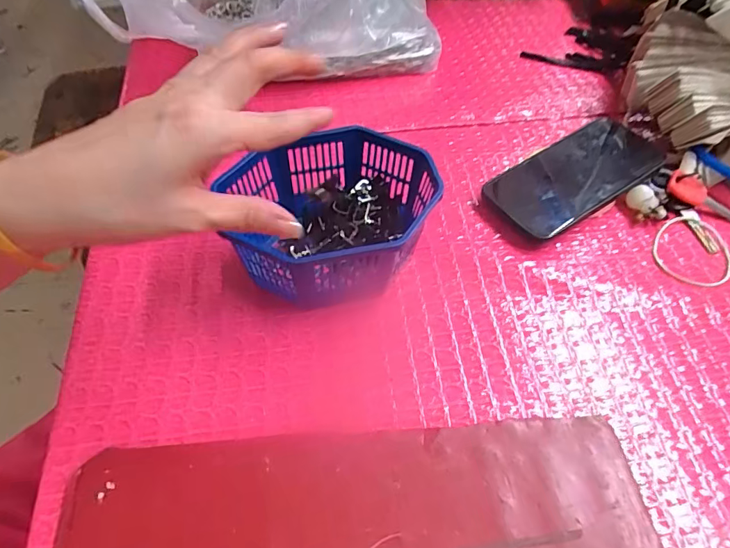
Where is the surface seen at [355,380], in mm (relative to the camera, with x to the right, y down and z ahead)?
(-6, 72, 319)

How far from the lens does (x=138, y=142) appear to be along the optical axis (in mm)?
184

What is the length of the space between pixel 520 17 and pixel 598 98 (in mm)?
182

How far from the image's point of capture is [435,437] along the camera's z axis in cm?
27.8

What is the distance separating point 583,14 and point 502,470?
0.595 metres

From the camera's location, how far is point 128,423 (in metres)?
0.298

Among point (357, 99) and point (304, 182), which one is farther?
point (357, 99)

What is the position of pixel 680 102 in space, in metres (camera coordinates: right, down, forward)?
(0.274, -0.149, 0.410)

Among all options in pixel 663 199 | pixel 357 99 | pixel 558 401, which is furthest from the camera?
pixel 357 99

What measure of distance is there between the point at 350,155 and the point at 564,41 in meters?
0.374

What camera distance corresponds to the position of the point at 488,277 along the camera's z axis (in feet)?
1.216

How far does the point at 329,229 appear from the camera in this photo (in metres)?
0.377

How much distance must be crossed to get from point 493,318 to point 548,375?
0.055 metres

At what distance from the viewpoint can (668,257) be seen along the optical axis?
0.385 m

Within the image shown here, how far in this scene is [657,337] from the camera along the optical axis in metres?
0.342

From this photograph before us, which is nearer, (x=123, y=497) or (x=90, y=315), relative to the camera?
(x=123, y=497)

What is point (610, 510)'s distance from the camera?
0.837 feet

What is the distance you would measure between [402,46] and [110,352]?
412 mm

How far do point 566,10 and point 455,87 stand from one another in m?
0.238

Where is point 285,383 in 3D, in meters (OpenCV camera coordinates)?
(-0.054, 0.074, 0.317)

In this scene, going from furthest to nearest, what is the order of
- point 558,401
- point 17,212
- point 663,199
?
point 663,199 → point 558,401 → point 17,212

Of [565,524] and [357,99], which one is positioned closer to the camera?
[565,524]

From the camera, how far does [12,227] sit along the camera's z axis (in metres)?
0.182
